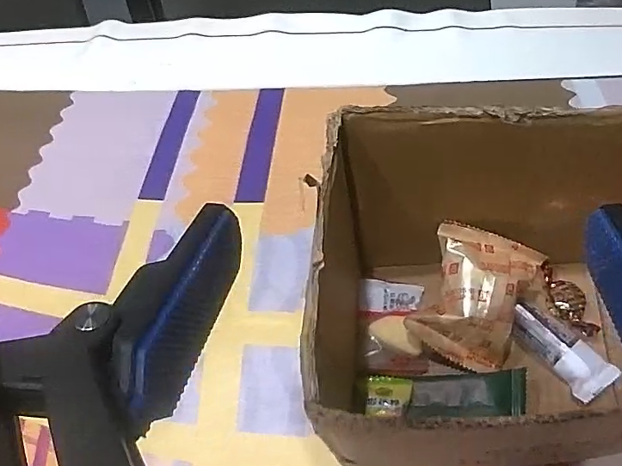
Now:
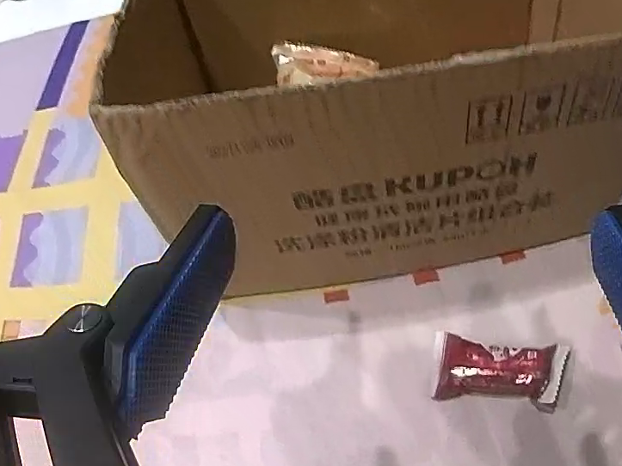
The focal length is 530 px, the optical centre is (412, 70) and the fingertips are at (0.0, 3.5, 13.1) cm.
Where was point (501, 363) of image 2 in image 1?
out of view
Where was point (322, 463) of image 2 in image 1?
out of view
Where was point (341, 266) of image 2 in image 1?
[476, 449]
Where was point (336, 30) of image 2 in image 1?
[509, 218]
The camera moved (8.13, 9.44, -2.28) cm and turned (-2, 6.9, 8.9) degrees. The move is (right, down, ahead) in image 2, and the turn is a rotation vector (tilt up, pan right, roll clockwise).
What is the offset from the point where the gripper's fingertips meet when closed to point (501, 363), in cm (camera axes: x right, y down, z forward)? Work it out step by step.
In image 1: out of view, so can't triangulate
Depth by eye ~ 21.8 cm
Right of the camera ~ 4.2 cm
Down from the camera ~ 13.7 cm
Offset = (right, down, depth) - fingertips = (4.2, 13.7, 21.8) - (0.0, 3.5, 13.1) = (4.2, 10.2, 8.7) cm
Between the fingers? no
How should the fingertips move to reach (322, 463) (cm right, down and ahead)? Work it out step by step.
In image 1: out of view, so can't triangulate
Depth by eye ~ 19.6 cm
Right of the camera ~ -4.2 cm
Down from the camera ~ 18.5 cm
Offset = (right, down, depth) - fingertips = (-4.2, 18.5, 19.6) - (0.0, 3.5, 13.1) = (-4.2, 15.0, 6.5) cm
Between the fingers? no
